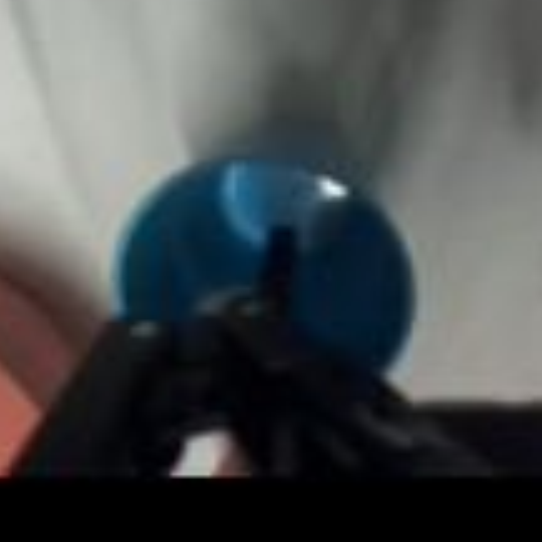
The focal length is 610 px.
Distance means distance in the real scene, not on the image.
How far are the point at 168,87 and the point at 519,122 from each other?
5.02 inches

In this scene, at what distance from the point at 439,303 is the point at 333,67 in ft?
0.335

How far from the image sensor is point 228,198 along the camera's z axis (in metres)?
0.217

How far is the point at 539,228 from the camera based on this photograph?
0.220m

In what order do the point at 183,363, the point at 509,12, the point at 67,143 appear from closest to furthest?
the point at 183,363, the point at 509,12, the point at 67,143

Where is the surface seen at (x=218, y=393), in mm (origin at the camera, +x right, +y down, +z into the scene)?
(-9, 21, 111)

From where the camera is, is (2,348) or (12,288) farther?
(12,288)

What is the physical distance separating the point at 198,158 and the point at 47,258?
3.06 inches

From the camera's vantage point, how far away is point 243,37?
205mm

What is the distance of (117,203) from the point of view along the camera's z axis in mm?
242

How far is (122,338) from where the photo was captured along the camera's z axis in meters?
0.110

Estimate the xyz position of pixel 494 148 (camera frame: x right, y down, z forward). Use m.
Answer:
(0.081, -0.044, 0.209)

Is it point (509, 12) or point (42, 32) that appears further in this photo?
point (42, 32)

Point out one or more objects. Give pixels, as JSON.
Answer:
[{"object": "blue cup", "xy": [258, 258]}]

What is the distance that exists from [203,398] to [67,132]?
156mm

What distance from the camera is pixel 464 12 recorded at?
190 mm

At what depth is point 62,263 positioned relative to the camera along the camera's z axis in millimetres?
257

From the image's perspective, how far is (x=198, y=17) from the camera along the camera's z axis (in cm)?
20.4
